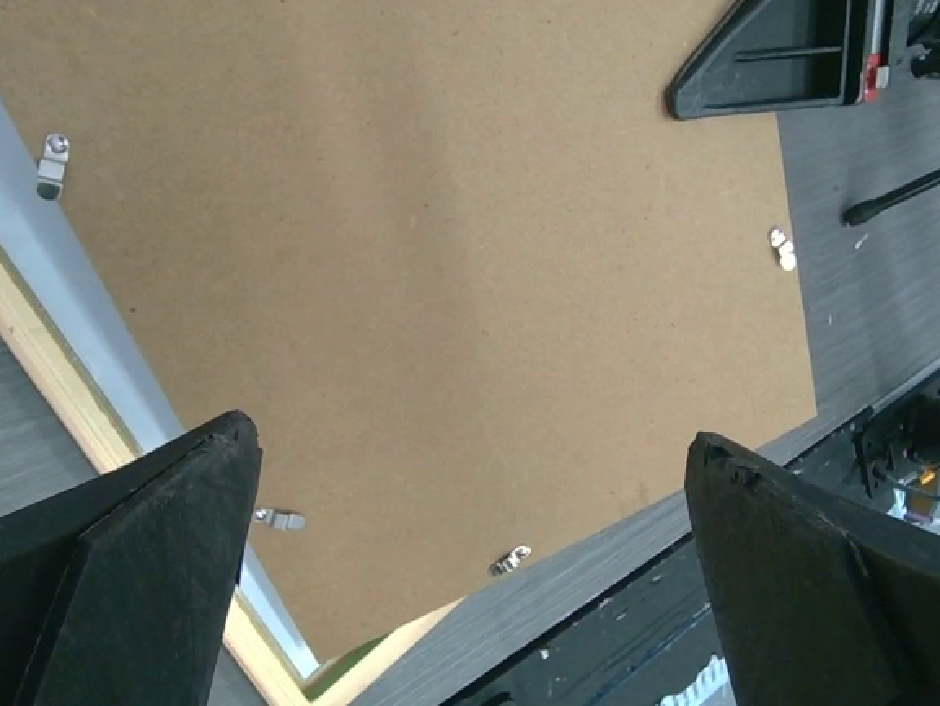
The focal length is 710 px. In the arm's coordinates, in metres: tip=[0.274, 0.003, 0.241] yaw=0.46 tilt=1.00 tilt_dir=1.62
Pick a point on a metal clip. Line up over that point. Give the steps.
Metal clip: at (56, 142)
Going straight down, the gripper lands at: (263, 400)
Offset right in the picture ≈ -0.076 m
Offset up in the picture ≈ 0.094 m
Picture right, in the arm's axes = (cos(yaw), sin(yaw)) = (cos(0.46), sin(0.46)) = (0.896, 0.444)
Picture up, in the arm's axes = (-sin(yaw), cos(yaw)) = (-0.444, 0.896)
Move = offset right × picture right + offset up × picture up = -0.076 × (0.896, 0.444) + 0.094 × (-0.444, 0.896) = (-0.110, 0.050) m
Goal = tip + move = (0.274, 0.003) + (-0.110, 0.050) = (0.164, 0.053) m
Distance to move = √((-0.110)² + 0.050²) = 0.121 m
Lined up before moving (within 0.02 m)? 0.121 ≥ 0.02, so no
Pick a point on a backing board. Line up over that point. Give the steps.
Backing board: at (406, 219)
Going straight down, the gripper lands at: (263, 400)
Offset right in the picture ≈ 0.050 m
Offset up in the picture ≈ 0.076 m
Picture right, in the arm's axes = (cos(yaw), sin(yaw)) = (cos(0.46), sin(0.46)) = (0.896, 0.444)
Picture up, in the arm's axes = (-sin(yaw), cos(yaw)) = (-0.444, 0.896)
Move = offset right × picture right + offset up × picture up = 0.050 × (0.896, 0.444) + 0.076 × (-0.444, 0.896) = (0.011, 0.090) m
Goal = tip + move = (0.274, 0.003) + (0.011, 0.090) = (0.285, 0.093) m
Distance to move = √(0.011² + 0.090²) = 0.091 m
Lined up before moving (within 0.02 m)? 0.091 ≥ 0.02, so no
